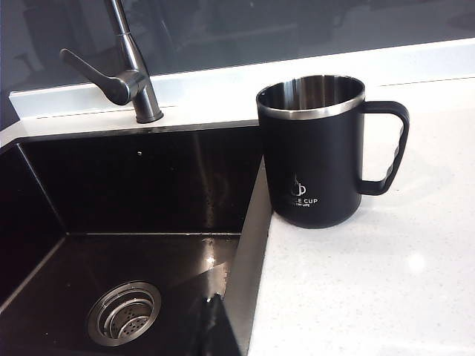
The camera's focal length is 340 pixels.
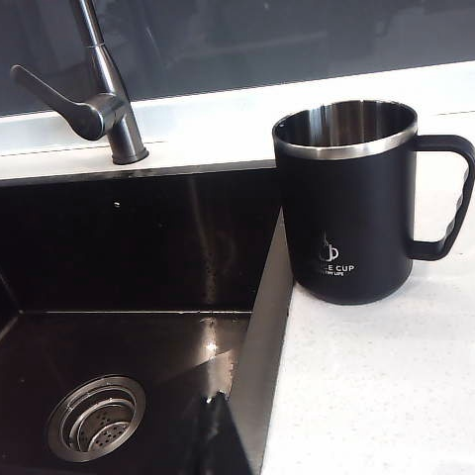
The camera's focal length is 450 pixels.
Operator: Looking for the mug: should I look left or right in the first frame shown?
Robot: Right
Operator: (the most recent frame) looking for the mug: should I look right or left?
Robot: Right
